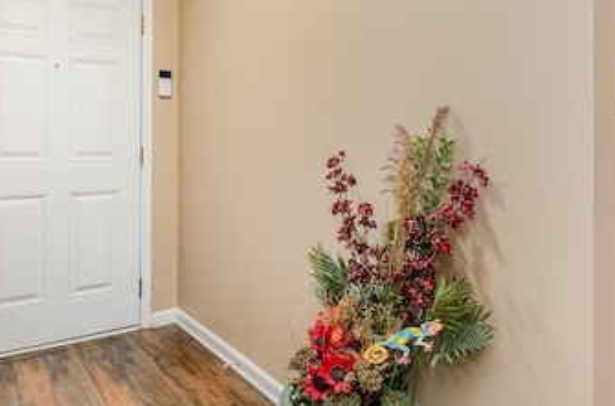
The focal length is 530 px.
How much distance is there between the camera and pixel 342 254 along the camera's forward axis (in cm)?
198

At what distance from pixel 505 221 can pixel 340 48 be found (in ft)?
2.90

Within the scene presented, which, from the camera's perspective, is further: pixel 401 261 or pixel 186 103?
pixel 186 103

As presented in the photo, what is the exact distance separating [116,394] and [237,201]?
100 cm

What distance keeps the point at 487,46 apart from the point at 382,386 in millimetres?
974

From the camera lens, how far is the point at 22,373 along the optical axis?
267cm

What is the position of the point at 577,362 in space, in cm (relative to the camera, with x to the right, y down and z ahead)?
(62, 36, 129)

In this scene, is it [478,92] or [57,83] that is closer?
[478,92]

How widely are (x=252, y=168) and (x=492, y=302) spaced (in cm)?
138

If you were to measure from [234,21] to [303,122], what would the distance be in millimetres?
825

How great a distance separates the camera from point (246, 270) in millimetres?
2616

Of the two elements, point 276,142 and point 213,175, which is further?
point 213,175

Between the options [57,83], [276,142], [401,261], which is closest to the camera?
[401,261]

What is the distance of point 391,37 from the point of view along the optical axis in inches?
66.0

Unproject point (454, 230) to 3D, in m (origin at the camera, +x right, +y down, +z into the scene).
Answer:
(0.42, 0.07, 1.54)

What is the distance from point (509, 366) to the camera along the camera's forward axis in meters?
1.44

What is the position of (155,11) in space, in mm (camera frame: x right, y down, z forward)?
(-924, -1163, 3082)

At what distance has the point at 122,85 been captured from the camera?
3.03 meters

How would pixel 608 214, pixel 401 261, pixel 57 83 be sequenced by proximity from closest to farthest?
pixel 608 214, pixel 401 261, pixel 57 83

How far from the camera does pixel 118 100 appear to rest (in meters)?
3.02

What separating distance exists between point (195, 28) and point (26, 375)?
1982 millimetres

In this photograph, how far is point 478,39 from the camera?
141cm

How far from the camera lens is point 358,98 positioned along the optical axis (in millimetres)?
1841
